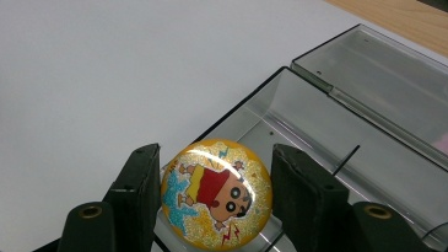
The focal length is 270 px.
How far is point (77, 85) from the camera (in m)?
0.22
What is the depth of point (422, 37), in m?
0.26
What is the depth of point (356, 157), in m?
0.17
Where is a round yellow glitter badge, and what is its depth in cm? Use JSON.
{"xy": [216, 187], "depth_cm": 9.1}
